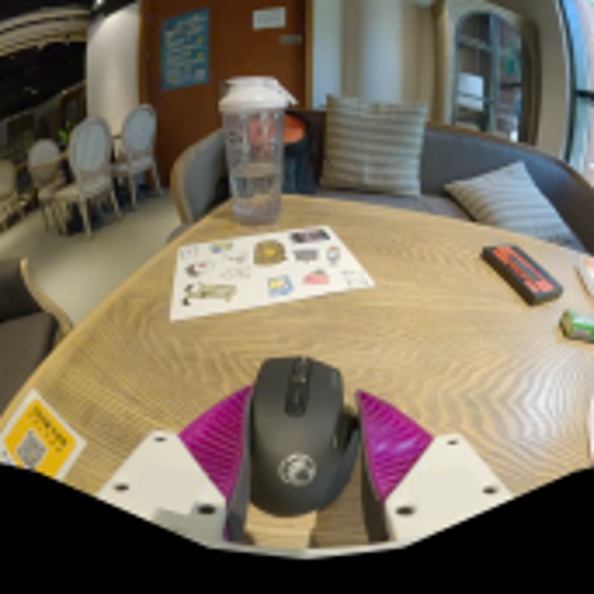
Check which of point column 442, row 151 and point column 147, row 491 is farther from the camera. Point column 442, row 151, it's more distant.
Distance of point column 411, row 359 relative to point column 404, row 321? It comes to 1.9 in.
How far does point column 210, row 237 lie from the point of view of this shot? It's roughly 16.8 in from the lens.
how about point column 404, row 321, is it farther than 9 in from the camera Yes
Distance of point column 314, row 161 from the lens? I'd say 49.6 in.
